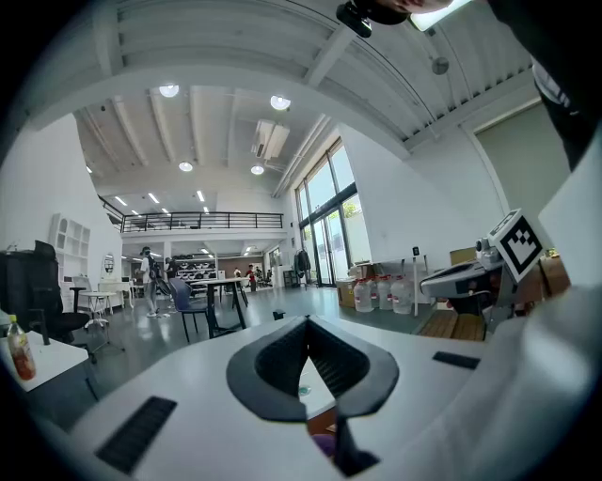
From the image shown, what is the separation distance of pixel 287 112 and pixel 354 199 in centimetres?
338.4

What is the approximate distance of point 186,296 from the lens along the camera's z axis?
152.4 centimetres

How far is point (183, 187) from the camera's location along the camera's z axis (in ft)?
17.37

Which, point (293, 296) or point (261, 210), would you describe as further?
point (261, 210)

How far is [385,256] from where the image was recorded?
2.45 metres

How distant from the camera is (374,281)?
6.991 ft

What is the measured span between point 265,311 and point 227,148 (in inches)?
246.21

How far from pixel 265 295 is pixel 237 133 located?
5894 millimetres

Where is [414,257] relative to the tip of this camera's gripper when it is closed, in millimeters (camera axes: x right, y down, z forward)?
(1339, 118, 1343)

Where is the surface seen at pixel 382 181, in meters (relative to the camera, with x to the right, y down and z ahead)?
(1.505, -1.178, 2.357)

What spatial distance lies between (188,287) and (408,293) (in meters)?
3.06

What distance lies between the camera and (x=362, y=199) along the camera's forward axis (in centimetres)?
282.5

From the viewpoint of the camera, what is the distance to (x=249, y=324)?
1.97 metres

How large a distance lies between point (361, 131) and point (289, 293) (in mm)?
4451

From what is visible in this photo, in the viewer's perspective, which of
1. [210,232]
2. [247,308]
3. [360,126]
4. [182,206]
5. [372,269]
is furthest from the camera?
[182,206]

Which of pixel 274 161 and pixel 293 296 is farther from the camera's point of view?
pixel 274 161

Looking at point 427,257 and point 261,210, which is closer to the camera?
point 427,257

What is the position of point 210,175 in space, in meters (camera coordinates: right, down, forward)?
(-4.411, -3.278, 5.668)

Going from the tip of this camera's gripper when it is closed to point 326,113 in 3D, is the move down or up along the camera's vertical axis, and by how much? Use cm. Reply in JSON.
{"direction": "up", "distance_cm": 144.2}

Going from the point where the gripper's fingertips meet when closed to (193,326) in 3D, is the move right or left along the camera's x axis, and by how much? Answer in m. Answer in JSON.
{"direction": "left", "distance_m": 1.771}

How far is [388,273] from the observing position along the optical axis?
2313 millimetres

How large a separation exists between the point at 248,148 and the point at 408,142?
5.53 metres

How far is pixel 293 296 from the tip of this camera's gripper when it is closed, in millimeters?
4136

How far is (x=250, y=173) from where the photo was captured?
20.749 feet

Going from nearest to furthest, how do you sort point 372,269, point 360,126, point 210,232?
point 360,126 → point 372,269 → point 210,232

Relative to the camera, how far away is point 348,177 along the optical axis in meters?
3.52

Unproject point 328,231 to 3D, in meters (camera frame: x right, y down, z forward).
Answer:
(0.815, -0.383, 4.405)
